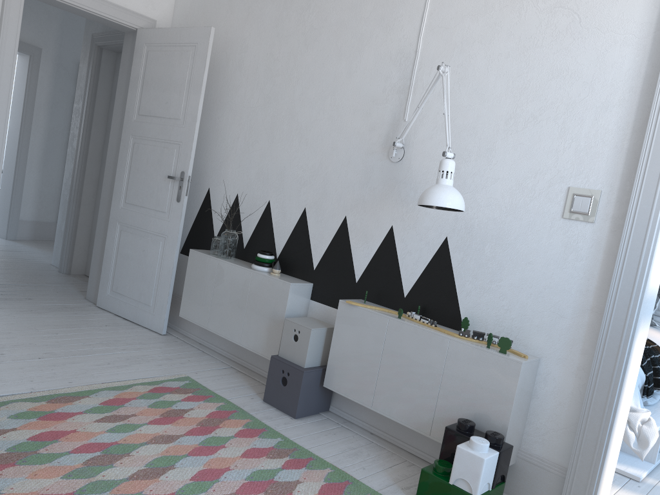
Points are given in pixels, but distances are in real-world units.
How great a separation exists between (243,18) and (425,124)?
1702 millimetres

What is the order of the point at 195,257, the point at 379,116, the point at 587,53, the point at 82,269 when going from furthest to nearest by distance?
the point at 82,269 → the point at 195,257 → the point at 379,116 → the point at 587,53

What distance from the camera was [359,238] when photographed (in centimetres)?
302

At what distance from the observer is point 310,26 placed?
336 cm

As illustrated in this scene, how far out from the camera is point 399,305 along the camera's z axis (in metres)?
2.84

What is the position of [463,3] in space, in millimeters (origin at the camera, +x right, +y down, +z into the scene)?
(626, -1170, 2689)

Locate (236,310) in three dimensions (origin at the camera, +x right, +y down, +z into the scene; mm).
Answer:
(-557, 345, 3392)

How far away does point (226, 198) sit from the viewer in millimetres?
3753

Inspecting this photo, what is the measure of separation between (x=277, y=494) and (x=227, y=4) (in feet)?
10.5

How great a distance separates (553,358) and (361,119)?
155 cm

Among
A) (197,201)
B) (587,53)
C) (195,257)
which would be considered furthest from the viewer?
(197,201)

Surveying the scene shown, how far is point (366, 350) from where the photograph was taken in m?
2.74

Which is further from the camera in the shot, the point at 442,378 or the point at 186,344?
the point at 186,344

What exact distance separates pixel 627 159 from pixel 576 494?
1.29 metres

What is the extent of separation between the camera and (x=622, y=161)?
2190 millimetres

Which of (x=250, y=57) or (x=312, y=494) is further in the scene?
(x=250, y=57)

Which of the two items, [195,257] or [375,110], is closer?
[375,110]

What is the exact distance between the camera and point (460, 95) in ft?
8.76

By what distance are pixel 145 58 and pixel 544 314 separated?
10.6ft

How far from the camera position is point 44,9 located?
6.34 metres

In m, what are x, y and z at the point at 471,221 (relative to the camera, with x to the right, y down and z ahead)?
(0.64, -0.14, 2.60)

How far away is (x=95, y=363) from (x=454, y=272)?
6.49ft

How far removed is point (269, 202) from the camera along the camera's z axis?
351cm
